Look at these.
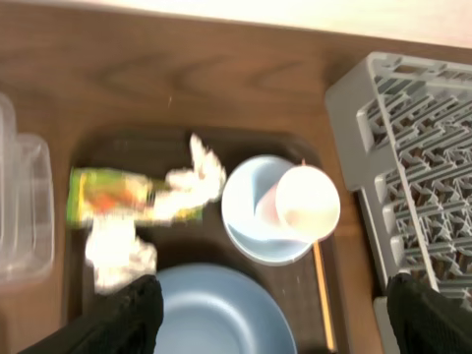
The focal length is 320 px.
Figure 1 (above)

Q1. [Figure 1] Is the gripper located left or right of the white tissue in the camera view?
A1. right

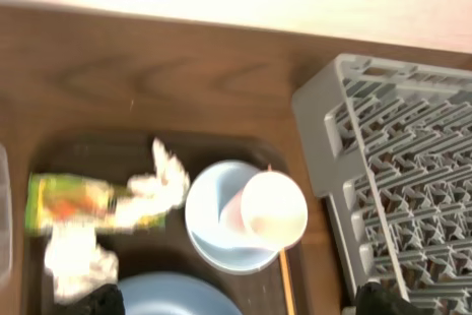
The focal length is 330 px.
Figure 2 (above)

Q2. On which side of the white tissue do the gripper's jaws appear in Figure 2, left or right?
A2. right

